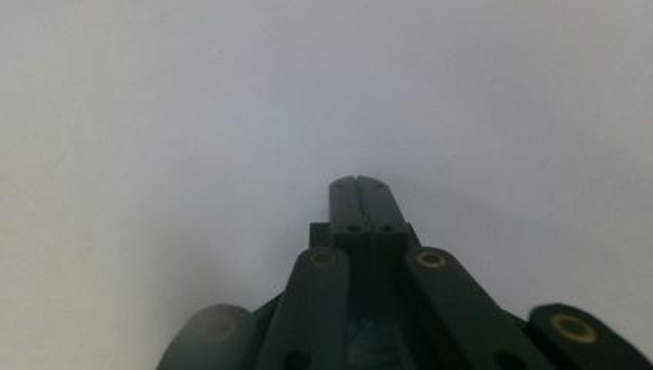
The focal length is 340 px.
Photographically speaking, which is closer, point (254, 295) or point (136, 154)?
point (254, 295)

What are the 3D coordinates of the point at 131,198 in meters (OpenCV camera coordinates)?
(-0.076, 0.005, 0.130)

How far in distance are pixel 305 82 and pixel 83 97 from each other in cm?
10.0

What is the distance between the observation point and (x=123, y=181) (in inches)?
5.20

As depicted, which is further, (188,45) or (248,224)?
(188,45)

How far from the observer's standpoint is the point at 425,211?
109mm

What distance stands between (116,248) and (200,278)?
37 mm

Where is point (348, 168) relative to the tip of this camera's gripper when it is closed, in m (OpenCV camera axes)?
(-0.001, -0.012, 0.005)

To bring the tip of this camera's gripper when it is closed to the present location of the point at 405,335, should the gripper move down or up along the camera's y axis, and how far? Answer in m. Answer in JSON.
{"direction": "down", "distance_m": 0.023}

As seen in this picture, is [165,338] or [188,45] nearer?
[165,338]

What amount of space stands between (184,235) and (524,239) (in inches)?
4.53

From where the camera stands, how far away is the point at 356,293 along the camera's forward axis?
0.072m

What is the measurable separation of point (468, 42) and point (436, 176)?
5.1 centimetres

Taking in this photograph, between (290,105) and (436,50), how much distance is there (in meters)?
0.057

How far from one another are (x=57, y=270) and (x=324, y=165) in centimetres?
11.1

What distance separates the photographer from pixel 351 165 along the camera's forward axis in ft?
0.385

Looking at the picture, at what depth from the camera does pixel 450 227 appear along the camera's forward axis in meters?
0.107

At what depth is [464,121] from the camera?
11.4 cm

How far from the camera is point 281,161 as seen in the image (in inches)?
4.82

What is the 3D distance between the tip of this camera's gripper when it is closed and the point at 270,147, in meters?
0.038

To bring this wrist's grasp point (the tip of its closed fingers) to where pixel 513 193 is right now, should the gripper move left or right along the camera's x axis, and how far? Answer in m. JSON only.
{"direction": "right", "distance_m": 0.051}

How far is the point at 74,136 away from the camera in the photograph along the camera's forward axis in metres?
0.141

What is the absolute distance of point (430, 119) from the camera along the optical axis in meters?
0.116

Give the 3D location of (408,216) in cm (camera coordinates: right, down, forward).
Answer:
(2.7, 1.0, 11.0)

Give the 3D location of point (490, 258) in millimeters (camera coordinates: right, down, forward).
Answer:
(51, 23, 103)
